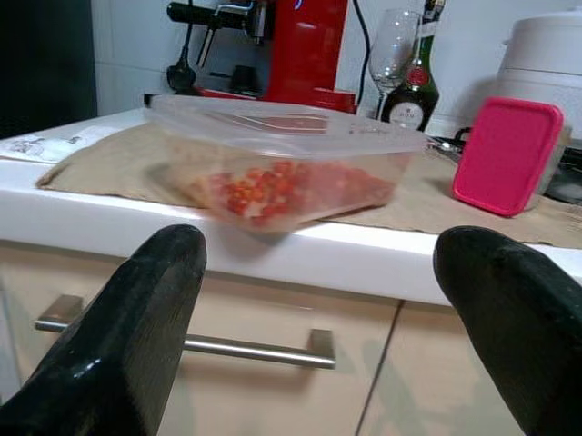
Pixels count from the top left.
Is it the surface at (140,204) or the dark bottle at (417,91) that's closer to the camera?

The surface at (140,204).

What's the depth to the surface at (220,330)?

10.8 inches.

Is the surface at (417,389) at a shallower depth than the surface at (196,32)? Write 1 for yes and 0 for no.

1

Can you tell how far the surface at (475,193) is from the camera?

13.2 inches.

